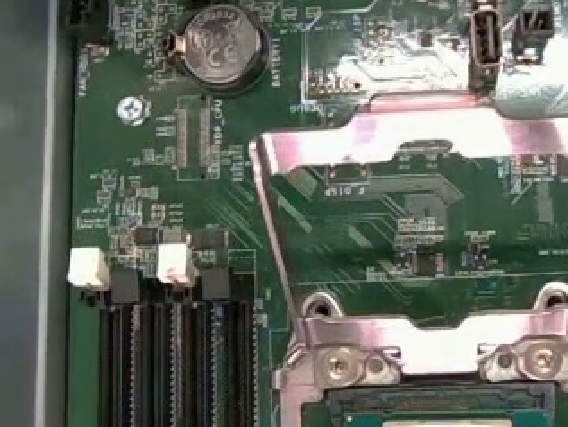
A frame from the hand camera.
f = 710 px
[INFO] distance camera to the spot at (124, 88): 18.9 cm.
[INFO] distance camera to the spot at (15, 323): 16.9 cm.
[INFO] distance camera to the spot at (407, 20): 17.5 cm.
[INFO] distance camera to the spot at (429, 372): 15.8 cm.
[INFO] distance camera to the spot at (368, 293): 16.9 cm.
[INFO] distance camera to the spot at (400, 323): 16.0 cm.
